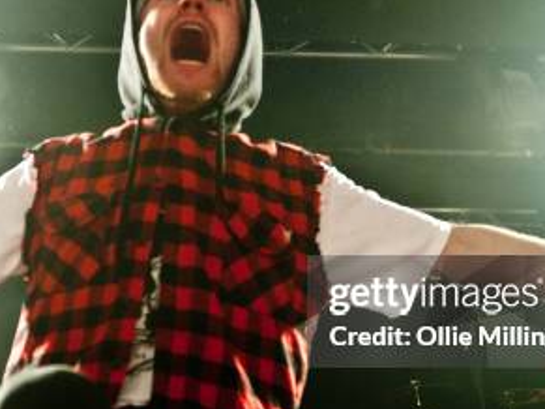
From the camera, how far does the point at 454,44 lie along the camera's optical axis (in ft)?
14.4

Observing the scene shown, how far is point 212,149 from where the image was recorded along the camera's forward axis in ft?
5.04

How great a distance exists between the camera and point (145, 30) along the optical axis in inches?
72.2

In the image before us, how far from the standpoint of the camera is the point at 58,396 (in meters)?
0.82

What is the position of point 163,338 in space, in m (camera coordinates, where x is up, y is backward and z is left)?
(-0.24, -1.20, 0.20)

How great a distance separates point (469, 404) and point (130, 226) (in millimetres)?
5003

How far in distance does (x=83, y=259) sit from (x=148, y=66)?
2.21ft

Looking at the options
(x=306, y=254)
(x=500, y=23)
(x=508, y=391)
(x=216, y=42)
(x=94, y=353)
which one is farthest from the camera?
(x=508, y=391)

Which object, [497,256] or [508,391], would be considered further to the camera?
[508,391]

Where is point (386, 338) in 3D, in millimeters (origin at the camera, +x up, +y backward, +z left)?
(-1104, -5746, -929)

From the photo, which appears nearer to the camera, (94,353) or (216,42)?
(94,353)

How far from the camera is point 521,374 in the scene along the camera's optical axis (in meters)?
6.10

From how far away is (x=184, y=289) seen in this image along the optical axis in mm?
1271

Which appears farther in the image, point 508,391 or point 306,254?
point 508,391

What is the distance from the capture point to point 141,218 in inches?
53.3

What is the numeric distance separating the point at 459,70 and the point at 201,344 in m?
3.66

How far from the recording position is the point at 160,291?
1.27m

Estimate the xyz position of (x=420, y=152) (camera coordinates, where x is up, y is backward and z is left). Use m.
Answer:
(0.36, -4.81, -1.01)

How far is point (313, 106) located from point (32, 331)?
354 cm

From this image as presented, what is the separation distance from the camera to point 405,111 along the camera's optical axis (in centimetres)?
472

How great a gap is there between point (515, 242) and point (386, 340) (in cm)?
432

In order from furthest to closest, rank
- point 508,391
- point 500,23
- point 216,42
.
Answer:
1. point 508,391
2. point 500,23
3. point 216,42

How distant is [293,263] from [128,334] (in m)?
0.40
